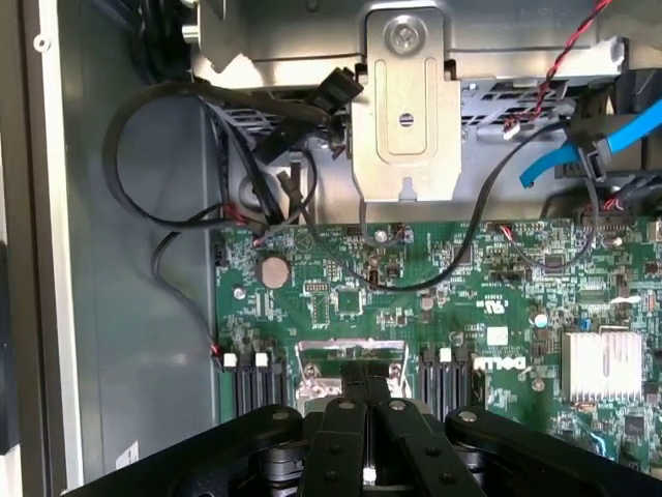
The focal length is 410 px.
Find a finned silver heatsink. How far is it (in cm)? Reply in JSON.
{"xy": [601, 366], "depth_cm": 25.1}
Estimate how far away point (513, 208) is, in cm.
27.3
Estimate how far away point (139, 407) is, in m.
0.177
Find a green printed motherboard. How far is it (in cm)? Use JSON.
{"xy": [342, 301], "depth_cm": 26.9}
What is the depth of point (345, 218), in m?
0.280
